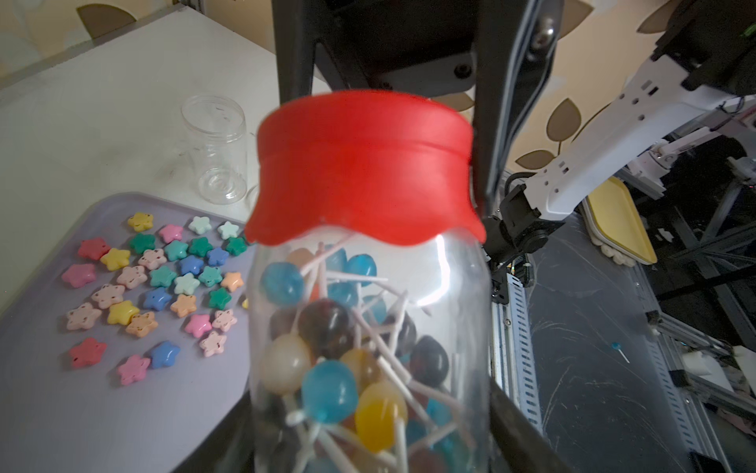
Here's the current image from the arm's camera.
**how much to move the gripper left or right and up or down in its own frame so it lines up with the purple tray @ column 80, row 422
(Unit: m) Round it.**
Move the gripper 0.25 m left and 0.14 m down.

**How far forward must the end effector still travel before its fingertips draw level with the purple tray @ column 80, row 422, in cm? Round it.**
The purple tray @ column 80, row 422: 7 cm.

